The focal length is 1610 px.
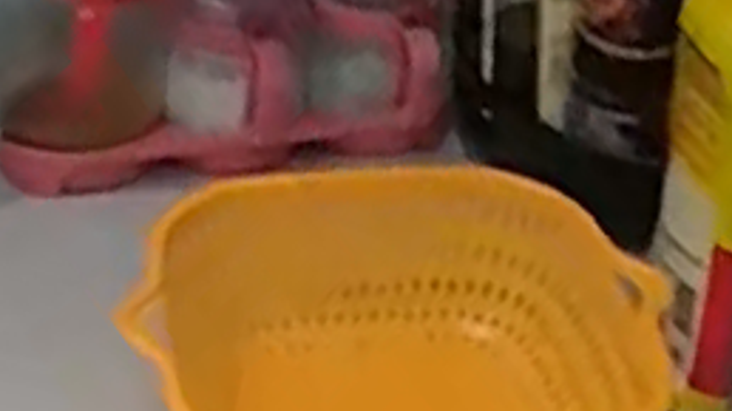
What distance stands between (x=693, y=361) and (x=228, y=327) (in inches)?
9.17

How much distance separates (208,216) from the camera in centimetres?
80.0

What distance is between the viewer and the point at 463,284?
86.1 centimetres

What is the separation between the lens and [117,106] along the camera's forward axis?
0.967m

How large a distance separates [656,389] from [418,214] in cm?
20.2

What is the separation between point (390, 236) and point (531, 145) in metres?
0.152

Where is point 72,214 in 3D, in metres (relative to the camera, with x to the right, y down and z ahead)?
(-0.166, 0.005, 0.914)

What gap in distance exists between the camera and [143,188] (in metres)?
0.955

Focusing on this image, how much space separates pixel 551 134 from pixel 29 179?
0.323 meters

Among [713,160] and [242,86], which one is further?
[242,86]

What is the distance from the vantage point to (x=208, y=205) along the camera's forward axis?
2.624 ft

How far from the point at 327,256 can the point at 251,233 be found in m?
0.045

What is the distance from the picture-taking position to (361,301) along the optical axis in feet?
2.759

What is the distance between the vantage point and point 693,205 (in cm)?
76.0

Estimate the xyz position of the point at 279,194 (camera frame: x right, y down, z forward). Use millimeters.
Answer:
(-44, -6, 822)

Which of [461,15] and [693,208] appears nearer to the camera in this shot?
[693,208]

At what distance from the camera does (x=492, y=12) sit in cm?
92.9

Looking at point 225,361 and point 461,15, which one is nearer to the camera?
point 225,361

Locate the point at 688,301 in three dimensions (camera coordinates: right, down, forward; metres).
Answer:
(0.160, 0.048, 0.798)

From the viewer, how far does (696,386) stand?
0.789m

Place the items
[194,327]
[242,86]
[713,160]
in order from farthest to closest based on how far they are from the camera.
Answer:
[242,86] → [194,327] → [713,160]

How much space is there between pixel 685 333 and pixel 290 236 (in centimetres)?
20.4

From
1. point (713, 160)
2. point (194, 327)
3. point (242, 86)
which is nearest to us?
point (713, 160)
